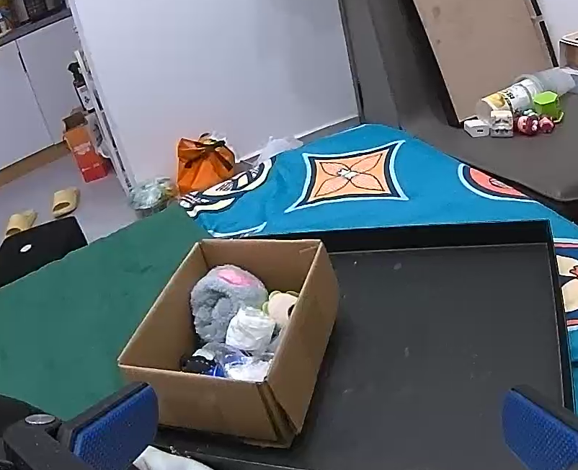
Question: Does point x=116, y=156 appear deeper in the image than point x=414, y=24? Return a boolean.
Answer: True

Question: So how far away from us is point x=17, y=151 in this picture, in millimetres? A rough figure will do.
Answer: Approx. 2660 millimeters.

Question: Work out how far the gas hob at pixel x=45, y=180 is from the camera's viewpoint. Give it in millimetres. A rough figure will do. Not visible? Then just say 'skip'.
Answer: skip

